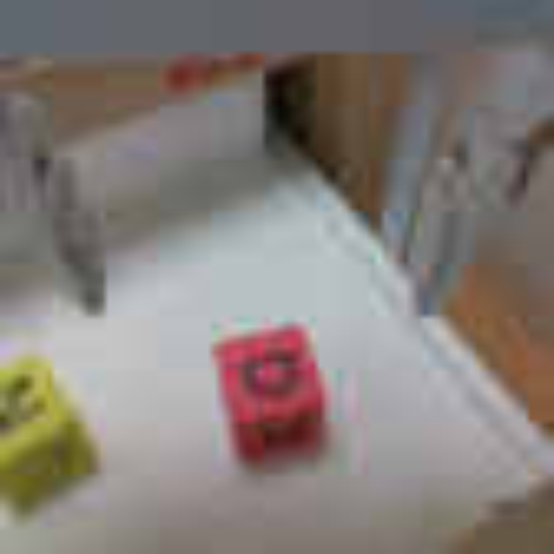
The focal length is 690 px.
1. Say the depth of the surface at (412, 530).
25.3cm
2. I'm wondering how far the surface at (319, 418) is from the surface at (201, 227).
12.1cm
3. Please identify which of the surface at (260, 511) and the surface at (29, 339) is nearest the camera.
The surface at (260, 511)
